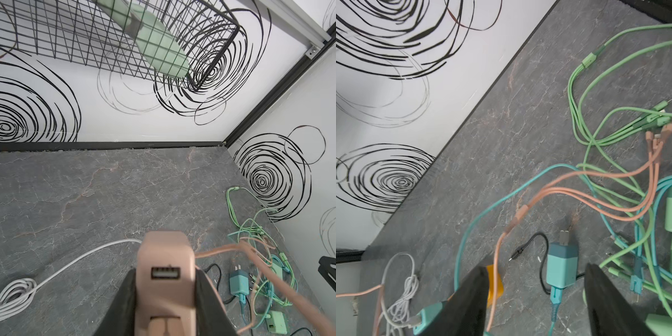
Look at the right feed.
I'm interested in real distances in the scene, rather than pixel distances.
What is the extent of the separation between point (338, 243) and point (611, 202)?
3.313 feet

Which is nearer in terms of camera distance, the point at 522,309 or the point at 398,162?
the point at 522,309

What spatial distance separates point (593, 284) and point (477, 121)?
1.508ft

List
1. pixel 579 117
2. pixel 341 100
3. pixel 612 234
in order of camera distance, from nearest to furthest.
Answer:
pixel 612 234 → pixel 579 117 → pixel 341 100

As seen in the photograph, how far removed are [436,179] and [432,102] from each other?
0.20 m

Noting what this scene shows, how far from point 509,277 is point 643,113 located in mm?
314

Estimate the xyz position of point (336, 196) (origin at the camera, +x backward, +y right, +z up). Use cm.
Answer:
(-67.9, -50.8, -8.2)

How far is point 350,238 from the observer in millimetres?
844

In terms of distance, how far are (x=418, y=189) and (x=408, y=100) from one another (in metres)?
0.26

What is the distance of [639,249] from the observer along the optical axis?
18.5 centimetres

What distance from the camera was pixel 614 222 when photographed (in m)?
0.22

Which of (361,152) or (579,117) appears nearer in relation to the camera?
(579,117)

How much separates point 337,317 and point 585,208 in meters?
0.95

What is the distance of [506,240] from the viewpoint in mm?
344

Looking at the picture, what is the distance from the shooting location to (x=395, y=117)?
1.756 ft

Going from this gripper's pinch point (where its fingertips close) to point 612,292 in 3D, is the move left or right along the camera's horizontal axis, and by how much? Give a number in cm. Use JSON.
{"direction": "right", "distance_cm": 2.6}

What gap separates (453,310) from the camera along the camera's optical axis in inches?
2.68

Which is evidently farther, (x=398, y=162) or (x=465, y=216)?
(x=398, y=162)

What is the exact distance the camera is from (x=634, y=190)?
0.21 m

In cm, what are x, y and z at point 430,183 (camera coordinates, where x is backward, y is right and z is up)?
(-60.1, -21.2, -4.2)

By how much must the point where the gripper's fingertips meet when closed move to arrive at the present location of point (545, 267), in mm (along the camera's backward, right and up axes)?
(-187, 48, -92)

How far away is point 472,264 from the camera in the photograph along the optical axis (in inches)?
15.52

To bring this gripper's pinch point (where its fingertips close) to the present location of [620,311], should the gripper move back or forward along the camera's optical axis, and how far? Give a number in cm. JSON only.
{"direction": "back", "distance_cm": 3.6}

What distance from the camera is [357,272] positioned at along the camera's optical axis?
2.863 feet

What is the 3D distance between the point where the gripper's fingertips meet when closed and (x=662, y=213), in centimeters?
19.1

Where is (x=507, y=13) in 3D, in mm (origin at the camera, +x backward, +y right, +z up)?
(-416, 11, 320)

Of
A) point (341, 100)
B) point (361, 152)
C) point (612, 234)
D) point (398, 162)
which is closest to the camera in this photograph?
point (612, 234)
